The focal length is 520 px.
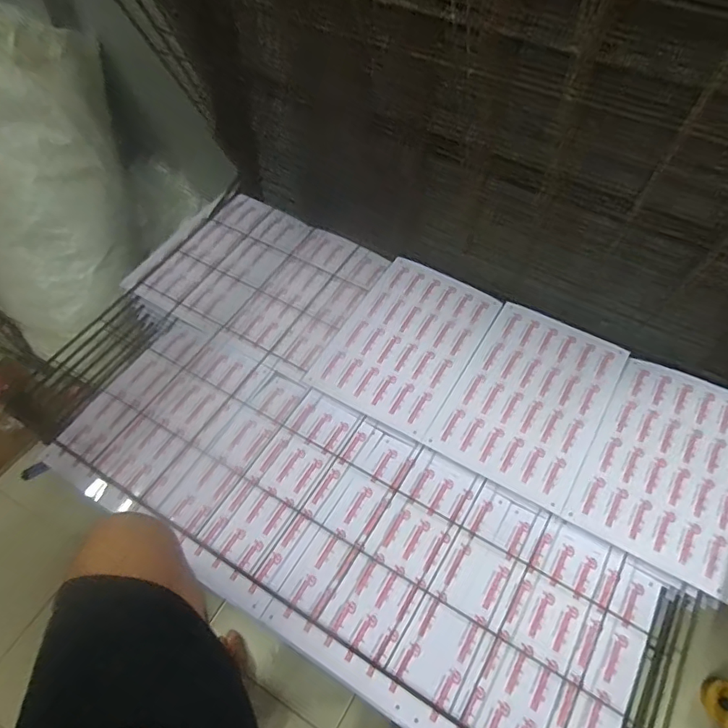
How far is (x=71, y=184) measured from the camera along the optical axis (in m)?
1.070

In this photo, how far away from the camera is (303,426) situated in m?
0.810

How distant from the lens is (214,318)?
0.930m

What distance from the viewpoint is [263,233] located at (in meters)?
1.051

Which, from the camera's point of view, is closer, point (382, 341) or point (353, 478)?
point (353, 478)

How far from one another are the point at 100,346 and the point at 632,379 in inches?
35.50

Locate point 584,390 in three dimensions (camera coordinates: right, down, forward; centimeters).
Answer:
(34.3, 4.3, 83.7)

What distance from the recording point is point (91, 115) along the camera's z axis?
3.821ft

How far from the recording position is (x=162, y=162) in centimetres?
138.5

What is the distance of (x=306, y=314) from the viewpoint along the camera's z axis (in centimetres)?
94.5

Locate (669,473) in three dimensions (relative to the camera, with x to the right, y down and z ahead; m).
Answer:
(0.432, 0.158, 0.762)

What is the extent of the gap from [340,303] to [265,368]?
189 mm

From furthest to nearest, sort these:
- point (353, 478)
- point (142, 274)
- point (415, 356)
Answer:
point (142, 274)
point (415, 356)
point (353, 478)

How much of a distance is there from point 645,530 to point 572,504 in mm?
95

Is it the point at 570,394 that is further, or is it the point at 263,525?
the point at 570,394

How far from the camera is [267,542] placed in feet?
2.316

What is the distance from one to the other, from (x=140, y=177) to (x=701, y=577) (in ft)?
4.556

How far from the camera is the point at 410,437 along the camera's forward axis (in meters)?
0.788

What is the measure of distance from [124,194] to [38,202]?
19.8 centimetres

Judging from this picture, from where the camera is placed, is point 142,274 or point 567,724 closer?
point 567,724

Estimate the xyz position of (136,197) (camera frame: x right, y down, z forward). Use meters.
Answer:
(-0.556, -0.405, 1.268)

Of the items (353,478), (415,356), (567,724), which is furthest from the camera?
(415,356)

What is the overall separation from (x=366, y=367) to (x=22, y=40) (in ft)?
2.988
